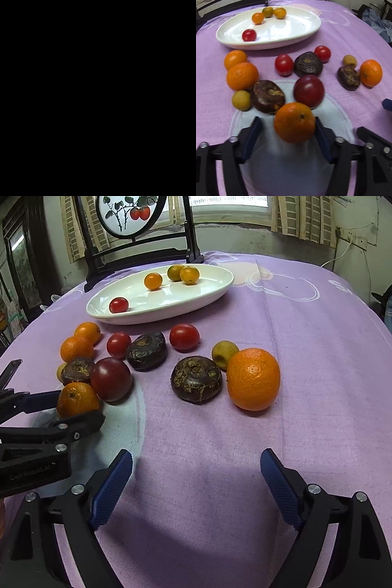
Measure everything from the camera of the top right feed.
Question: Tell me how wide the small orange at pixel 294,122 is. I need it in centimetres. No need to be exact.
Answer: Approx. 4 cm.

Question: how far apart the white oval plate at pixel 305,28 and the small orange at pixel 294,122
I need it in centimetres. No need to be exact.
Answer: Approx. 23 cm.

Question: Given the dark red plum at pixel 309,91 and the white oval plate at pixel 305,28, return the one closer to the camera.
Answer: The dark red plum.

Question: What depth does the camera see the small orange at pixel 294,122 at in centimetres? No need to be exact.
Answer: Approx. 9 cm.

